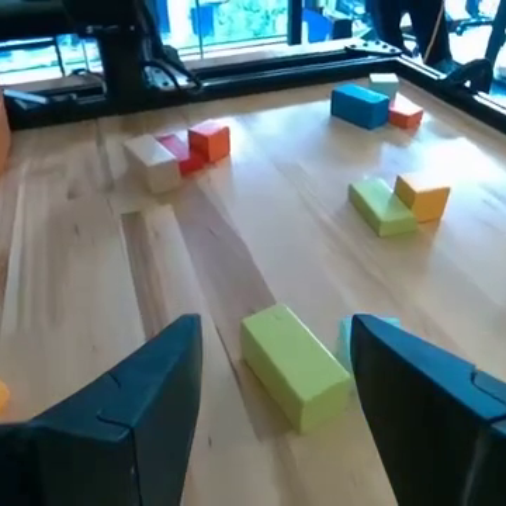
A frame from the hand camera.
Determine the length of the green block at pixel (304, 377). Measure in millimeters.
65 mm
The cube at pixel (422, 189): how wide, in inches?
1.5 in
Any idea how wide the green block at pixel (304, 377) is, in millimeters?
38 mm
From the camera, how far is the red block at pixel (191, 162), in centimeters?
43.6 cm
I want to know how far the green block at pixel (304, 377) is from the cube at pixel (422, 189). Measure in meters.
0.200 m
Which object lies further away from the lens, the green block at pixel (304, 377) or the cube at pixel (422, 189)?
the cube
